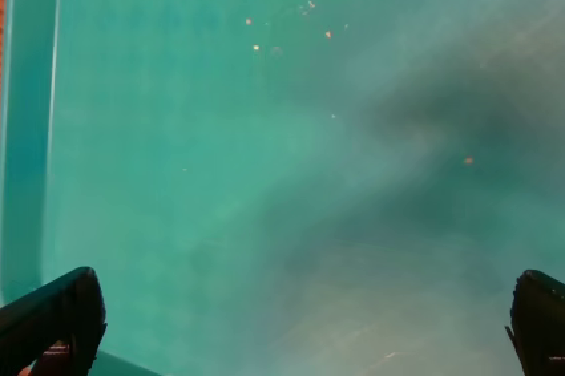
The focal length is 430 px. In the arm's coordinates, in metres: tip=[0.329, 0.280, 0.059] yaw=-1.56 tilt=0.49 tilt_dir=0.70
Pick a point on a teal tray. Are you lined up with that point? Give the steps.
Teal tray: pixel (283, 17)
Spot straight below the gripper: (363, 222)
Offset right in the image ≈ -0.032 m
Offset up in the image ≈ 0.075 m
Image right, in the arm's axes = (cos(yaw), sin(yaw)) = (cos(-1.56), sin(-1.56)) = (0.011, -1.000)
Image up, in the arm's axes = (-sin(yaw), cos(yaw)) = (1.000, 0.011)
Move = offset right × image right + offset up × image up = -0.032 × (0.011, -1.000) + 0.075 × (1.000, 0.011) = (0.075, 0.033) m
Goal = tip + move = (0.329, 0.280) + (0.075, 0.033) = (0.404, 0.313) m
Length of the move = √(0.075² + 0.033²) = 0.082 m
Lined up (within 0.02 m)? 0.082 ≥ 0.02, so no
